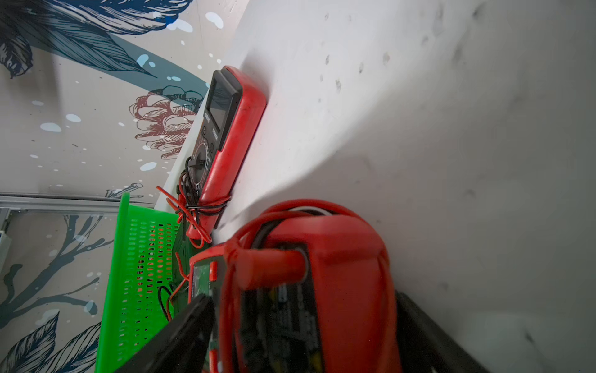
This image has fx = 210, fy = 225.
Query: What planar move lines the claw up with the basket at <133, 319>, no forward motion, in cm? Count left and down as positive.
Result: (21.2, 17.4)
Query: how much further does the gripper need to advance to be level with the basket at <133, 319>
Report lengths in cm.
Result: 10.2
